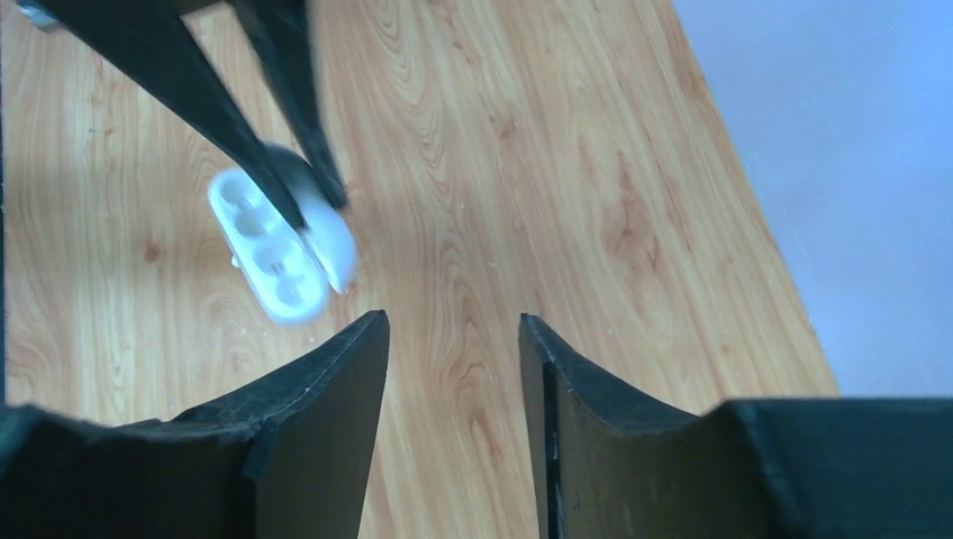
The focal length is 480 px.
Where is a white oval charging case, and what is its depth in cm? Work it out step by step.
Location: (296, 264)
Edges: (239, 169), (327, 299)
Size in the image = sqrt((327 - 239)^2 + (299 - 169)^2) = 157 px
Physical size: about 6.0 cm
Depth = focal length * physical size / size in the image = 480 * 6.0 / 157 = 18.3 cm
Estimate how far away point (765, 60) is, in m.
0.464
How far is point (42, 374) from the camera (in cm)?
38.7
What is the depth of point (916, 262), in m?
0.370
